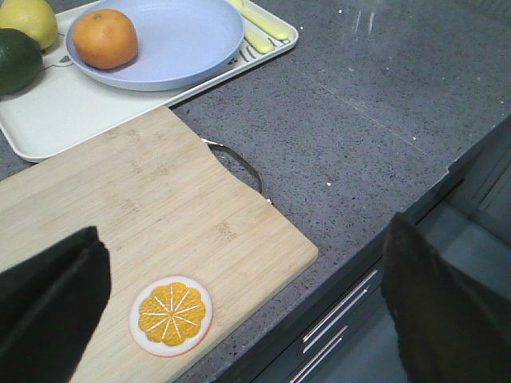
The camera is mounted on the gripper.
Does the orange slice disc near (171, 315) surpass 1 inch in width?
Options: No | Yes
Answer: Yes
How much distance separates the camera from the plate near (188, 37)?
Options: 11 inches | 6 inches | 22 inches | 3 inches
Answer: 22 inches
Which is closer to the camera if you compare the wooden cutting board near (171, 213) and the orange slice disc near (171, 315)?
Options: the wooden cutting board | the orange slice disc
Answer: the orange slice disc
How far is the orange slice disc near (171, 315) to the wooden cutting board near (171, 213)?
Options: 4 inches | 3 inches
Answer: 4 inches
